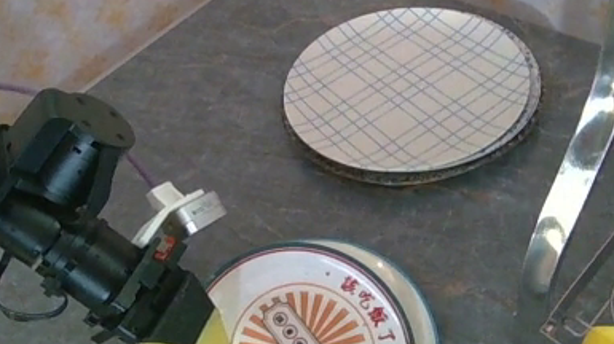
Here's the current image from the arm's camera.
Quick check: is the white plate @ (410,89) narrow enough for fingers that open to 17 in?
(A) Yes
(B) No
A
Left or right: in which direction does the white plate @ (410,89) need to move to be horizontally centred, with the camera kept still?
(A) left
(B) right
A
